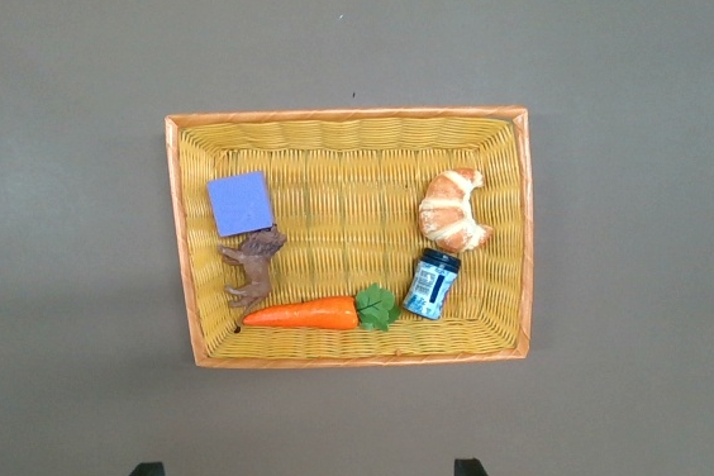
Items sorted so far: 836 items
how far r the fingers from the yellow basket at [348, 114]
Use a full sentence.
Distance from the claw tips to the yellow basket at [348, 114] is estimated at 43.2 cm.
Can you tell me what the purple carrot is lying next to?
The carrot is actually orange, and it lies next to the brown toy lion.
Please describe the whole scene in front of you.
A rectangular yellow woven basket sits on a plain grey surface. Inside it are a bluish-purple block, a brown toy lion, a carrot with green leaves, a croissant and a small blue container with a dark lid. The items are placed around the sides, leaving the middle of the basket empty.
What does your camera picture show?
It shows a woven basket on a grey surface holding a toy lion, a block, a carrot, a croissant and a small lidded container.
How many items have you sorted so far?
I have sorted 836 items so far.
